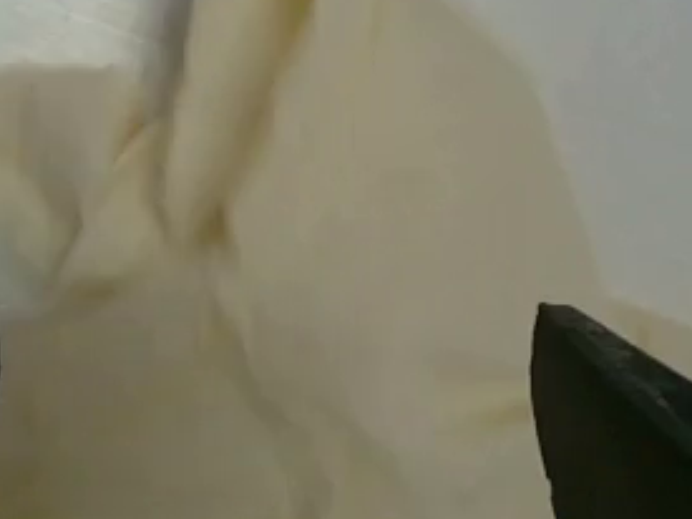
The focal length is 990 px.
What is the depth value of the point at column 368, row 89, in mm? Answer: approximately 293 mm
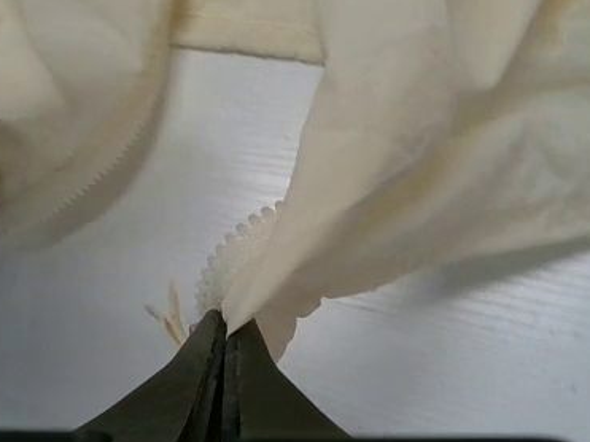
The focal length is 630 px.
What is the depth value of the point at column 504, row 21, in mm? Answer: approximately 225 mm
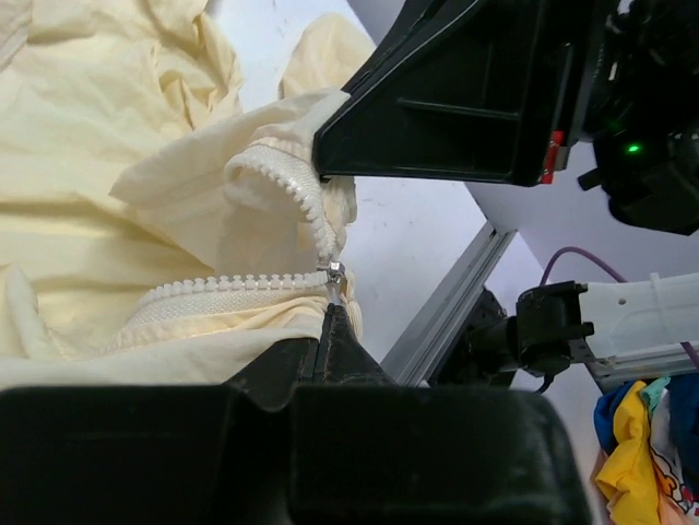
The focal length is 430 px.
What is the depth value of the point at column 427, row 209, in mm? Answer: approximately 590 mm
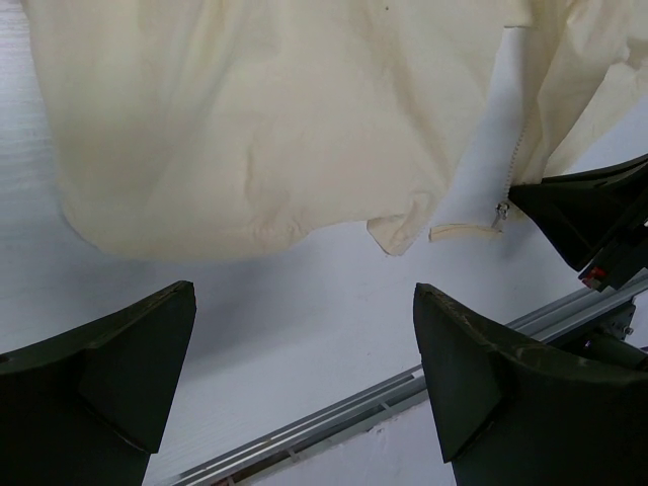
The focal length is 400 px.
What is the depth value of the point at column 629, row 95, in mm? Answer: approximately 348 mm
